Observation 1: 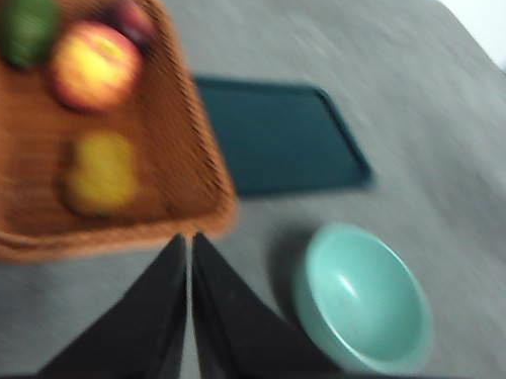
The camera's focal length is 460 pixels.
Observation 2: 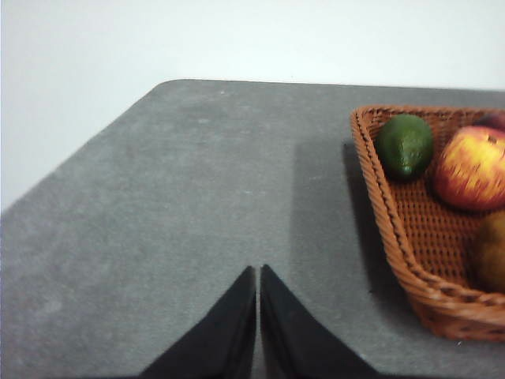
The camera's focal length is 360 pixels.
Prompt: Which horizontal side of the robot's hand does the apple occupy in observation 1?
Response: left

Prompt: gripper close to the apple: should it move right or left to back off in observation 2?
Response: left

